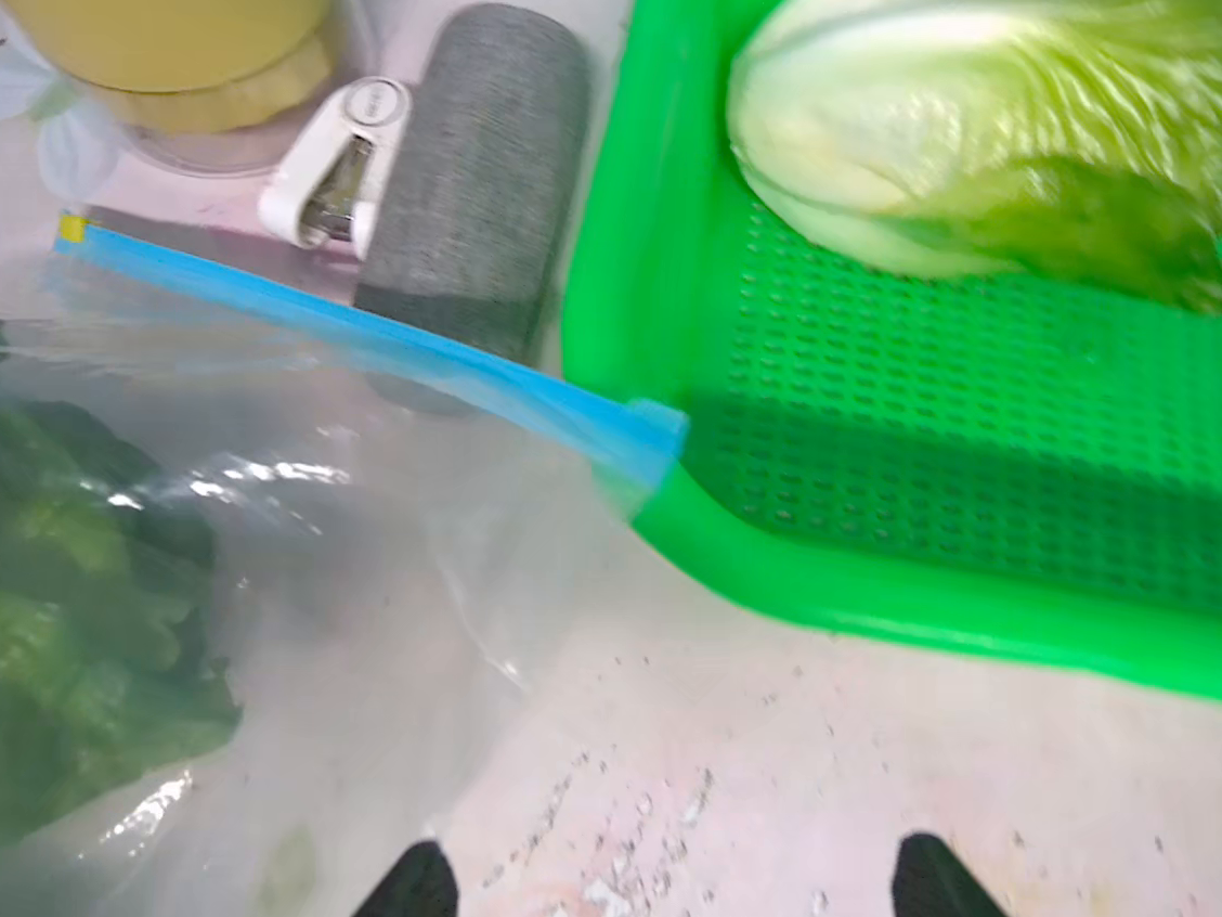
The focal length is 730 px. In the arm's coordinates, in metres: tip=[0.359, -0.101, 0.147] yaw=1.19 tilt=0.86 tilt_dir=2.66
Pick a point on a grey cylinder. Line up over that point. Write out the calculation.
Grey cylinder: pixel (478, 153)
Going straight down, the gripper lands at: (617, 790)
Error right in the image ≈ -0.056 m
Error up in the image ≈ 0.192 m
Image right, in the arm's axes = (cos(yaw), sin(yaw)) = (cos(1.19), sin(1.19)) = (0.372, 0.928)
Image up, in the arm's axes = (-sin(yaw), cos(yaw)) = (-0.928, 0.372)
Move = error right · image right + error up · image up = -0.056 · (0.372, 0.928) + 0.192 · (-0.928, 0.372) = (-0.199, 0.019) m
Goal = tip + move = (0.359, -0.101) + (-0.199, 0.019) = (0.160, -0.082) m
Distance to move = √((-0.199)² + 0.019²) = 0.200 m
Lined up to begin with (within 0.02 m)? 0.200 ≥ 0.02, so no
